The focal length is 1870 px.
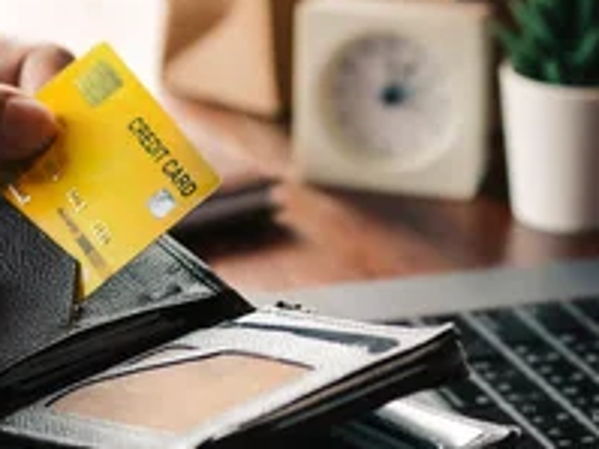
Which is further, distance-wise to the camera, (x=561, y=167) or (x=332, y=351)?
(x=561, y=167)

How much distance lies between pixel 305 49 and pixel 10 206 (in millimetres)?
417

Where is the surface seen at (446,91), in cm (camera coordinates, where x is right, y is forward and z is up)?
(9, 120, 8)

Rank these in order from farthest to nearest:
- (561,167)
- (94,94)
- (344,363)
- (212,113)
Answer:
(212,113), (561,167), (94,94), (344,363)

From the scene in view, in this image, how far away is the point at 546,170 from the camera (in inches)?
45.4

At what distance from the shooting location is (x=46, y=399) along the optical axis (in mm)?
713

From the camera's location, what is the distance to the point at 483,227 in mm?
1170

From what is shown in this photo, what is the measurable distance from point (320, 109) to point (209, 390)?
562 mm

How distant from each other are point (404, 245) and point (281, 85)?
0.24 m

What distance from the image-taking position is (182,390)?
0.68m

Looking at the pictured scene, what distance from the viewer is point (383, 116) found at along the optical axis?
1222 mm

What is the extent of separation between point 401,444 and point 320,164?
2.01 ft

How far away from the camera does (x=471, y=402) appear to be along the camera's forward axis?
89 cm

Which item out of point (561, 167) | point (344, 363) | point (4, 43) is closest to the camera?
point (344, 363)

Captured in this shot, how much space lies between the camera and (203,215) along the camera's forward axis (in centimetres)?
114

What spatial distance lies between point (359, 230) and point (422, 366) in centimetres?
55

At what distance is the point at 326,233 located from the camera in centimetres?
116

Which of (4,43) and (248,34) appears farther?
(248,34)

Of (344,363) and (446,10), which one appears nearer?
(344,363)

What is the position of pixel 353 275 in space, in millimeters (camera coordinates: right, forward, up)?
(32, 1098, -30)

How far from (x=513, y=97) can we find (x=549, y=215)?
8 cm

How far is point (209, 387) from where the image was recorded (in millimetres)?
678

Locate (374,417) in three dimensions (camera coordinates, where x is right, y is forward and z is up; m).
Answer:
(0.03, 0.64, -0.07)
